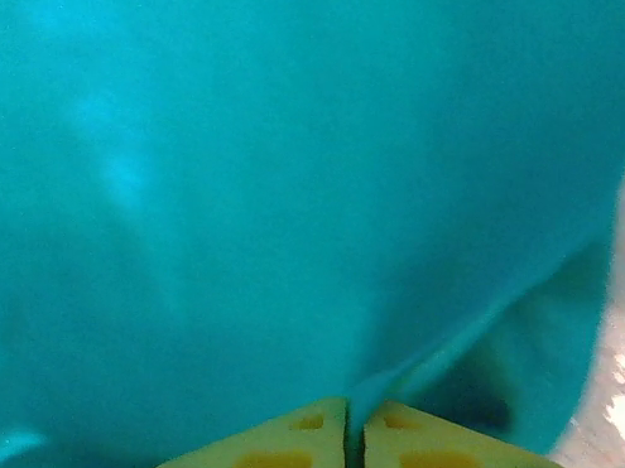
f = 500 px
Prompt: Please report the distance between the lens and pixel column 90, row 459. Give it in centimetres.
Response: 18.4cm

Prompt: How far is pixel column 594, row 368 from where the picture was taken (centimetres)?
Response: 11.4cm

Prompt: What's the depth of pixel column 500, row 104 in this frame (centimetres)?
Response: 10.9cm

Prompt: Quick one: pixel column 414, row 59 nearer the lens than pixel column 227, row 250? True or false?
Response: True

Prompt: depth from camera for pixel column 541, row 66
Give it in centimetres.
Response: 10.5cm

